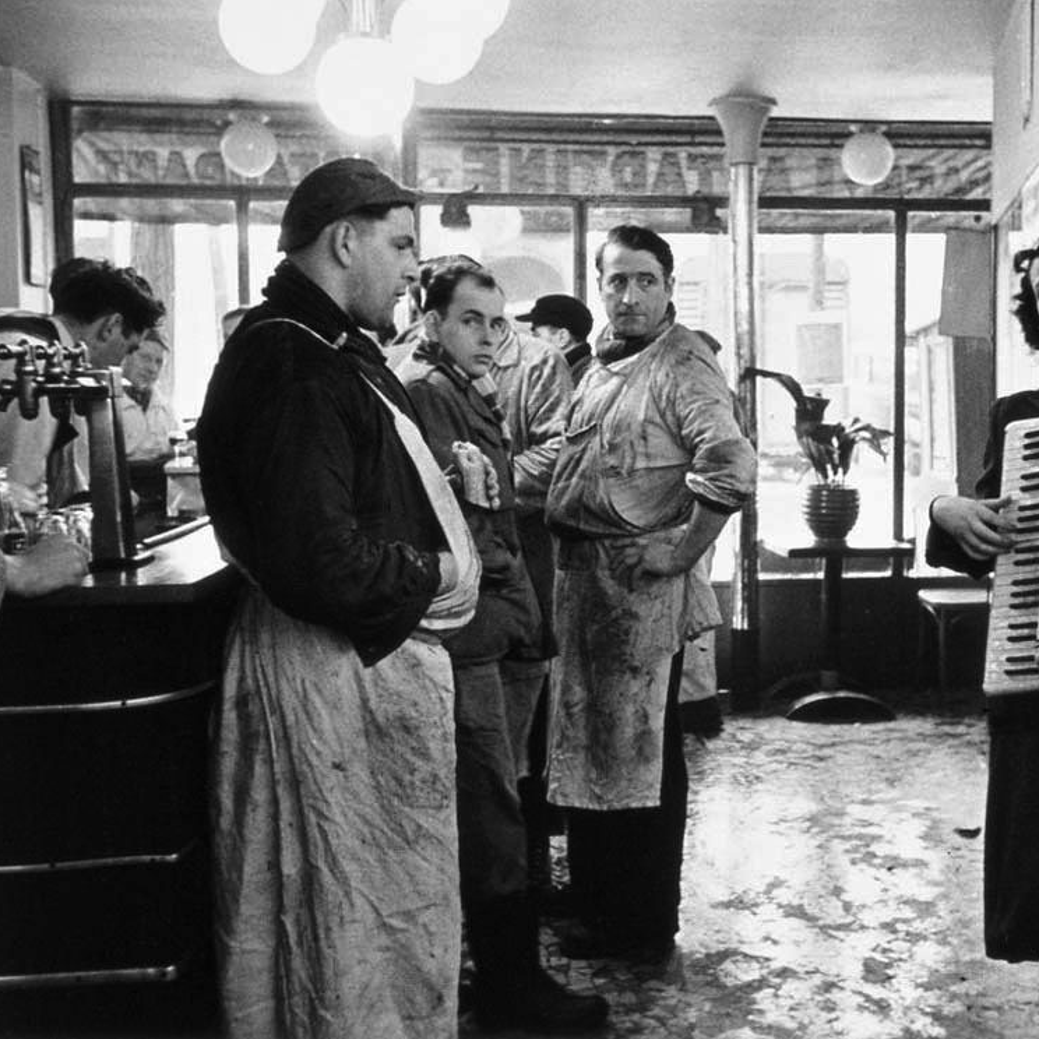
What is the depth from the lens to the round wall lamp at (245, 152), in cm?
677.3
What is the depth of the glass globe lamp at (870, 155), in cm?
712.5
